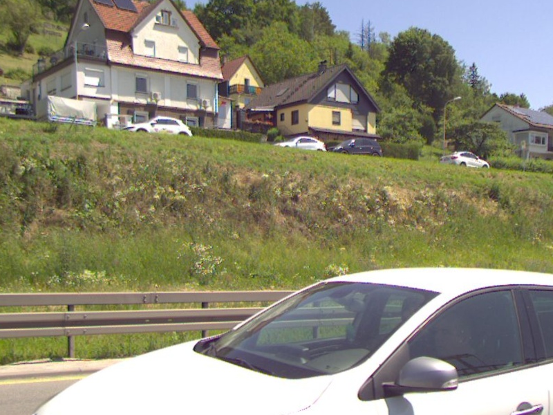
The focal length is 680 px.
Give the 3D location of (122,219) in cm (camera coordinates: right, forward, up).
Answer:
(-540, 2399, -43)

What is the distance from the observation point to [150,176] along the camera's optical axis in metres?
26.7

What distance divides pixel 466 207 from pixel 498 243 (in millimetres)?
3893

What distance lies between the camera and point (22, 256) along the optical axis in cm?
1811

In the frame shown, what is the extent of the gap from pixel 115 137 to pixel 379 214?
13.4 metres

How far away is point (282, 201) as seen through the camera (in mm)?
30598

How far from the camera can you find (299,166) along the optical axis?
35751mm

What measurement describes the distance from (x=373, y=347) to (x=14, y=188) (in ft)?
69.1

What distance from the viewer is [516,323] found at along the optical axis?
11.6 ft

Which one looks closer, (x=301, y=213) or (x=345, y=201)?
(x=301, y=213)

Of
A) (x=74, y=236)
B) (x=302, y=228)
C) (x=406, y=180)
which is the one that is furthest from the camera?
(x=406, y=180)

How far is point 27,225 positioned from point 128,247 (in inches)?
133

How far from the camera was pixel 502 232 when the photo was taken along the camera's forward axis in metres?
37.7

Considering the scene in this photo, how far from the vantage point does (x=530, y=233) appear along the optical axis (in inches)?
1515

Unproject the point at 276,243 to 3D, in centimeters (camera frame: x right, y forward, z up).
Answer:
(2, 2702, -141)

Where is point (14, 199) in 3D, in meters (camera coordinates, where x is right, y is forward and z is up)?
(-8.36, 21.96, 0.22)

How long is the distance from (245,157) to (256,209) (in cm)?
542

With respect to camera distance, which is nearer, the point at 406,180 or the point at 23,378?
the point at 23,378

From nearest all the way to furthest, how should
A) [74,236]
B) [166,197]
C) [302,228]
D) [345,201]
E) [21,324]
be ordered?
[21,324] < [74,236] < [166,197] < [302,228] < [345,201]

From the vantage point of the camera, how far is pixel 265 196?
1182 inches

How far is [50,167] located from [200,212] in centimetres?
582

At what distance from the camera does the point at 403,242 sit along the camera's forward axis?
31.4m

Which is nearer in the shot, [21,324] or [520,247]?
[21,324]
